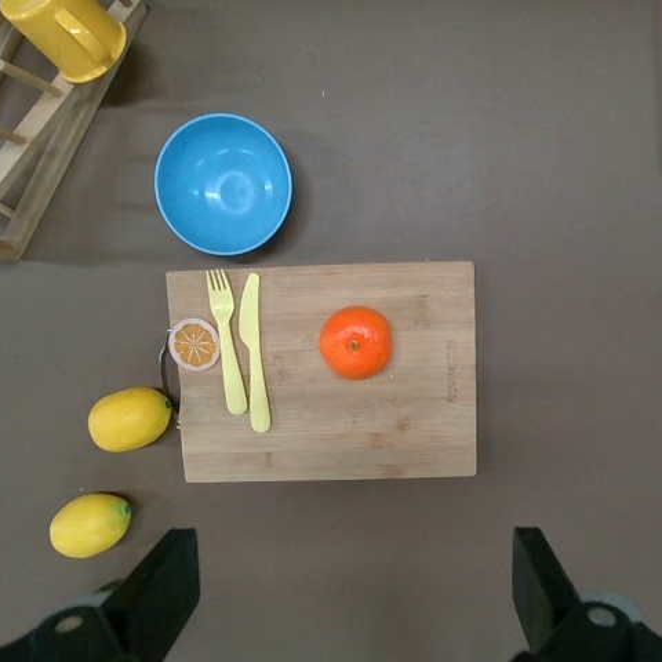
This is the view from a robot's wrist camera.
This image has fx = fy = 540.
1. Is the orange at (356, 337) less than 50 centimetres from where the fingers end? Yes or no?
Yes.
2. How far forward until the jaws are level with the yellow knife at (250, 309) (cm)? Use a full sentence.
The gripper's remaining advance to be level with the yellow knife at (250, 309) is 41.2 centimetres.
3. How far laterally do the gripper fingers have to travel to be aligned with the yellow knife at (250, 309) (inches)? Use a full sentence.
The lateral offset of the yellow knife at (250, 309) from the gripper fingertips is 5.5 inches left.
